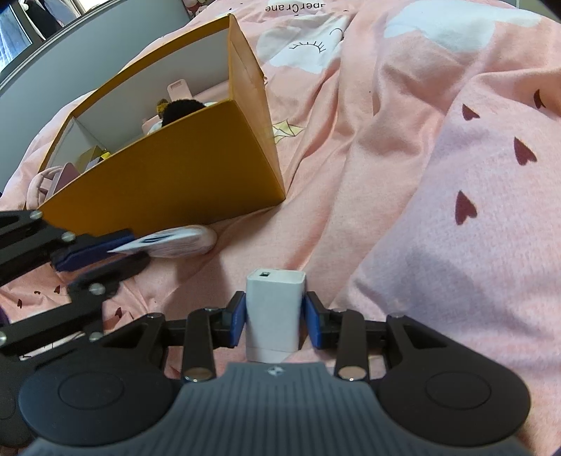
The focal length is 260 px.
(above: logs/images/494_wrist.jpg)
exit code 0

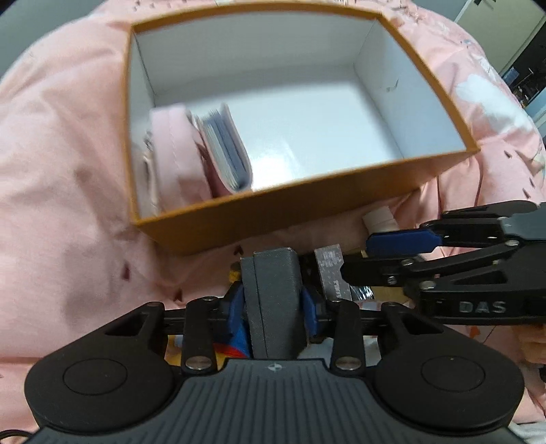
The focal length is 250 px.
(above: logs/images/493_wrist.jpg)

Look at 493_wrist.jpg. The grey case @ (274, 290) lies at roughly fifteen centimetres from the camera.
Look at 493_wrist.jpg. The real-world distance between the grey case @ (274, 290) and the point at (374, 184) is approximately twelve centimetres.
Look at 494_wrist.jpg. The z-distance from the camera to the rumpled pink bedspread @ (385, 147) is sixteen centimetres.
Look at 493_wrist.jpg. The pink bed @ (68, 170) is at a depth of twelve centimetres.
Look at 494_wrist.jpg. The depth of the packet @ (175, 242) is fifteen centimetres.
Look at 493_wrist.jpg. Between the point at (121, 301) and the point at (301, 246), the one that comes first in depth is the point at (121, 301).
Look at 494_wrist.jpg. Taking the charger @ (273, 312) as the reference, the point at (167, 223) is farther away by eleven centimetres.
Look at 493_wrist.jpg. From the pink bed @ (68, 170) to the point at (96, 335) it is twelve centimetres.
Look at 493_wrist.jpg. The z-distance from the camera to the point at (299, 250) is twenty-five centimetres.
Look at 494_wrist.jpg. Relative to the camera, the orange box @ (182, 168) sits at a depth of eighteen centimetres.
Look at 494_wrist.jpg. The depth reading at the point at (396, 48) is fifteen centimetres.
